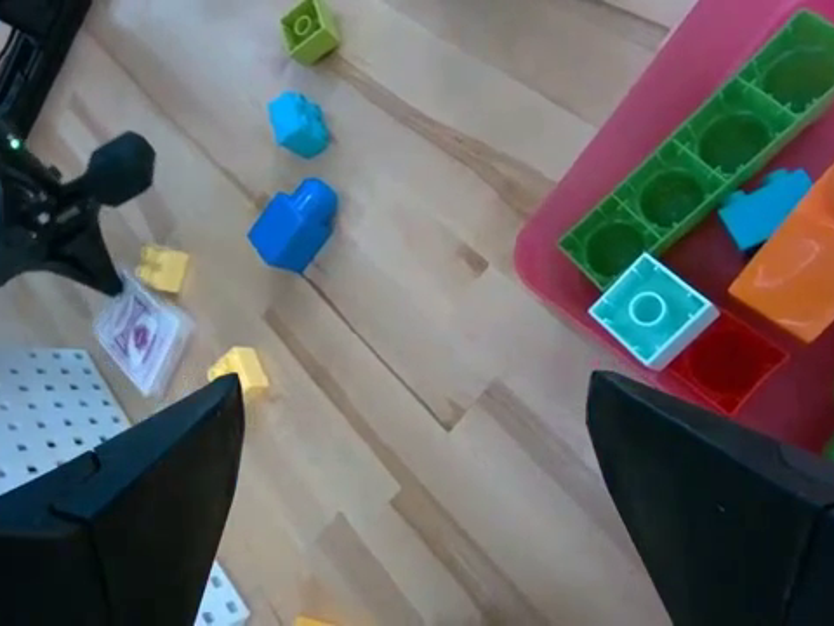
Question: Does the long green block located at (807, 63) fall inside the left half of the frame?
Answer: no

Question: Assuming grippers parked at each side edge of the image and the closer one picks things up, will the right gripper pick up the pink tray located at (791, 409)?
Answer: yes

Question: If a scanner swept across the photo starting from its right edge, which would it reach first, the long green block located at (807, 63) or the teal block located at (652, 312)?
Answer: the long green block

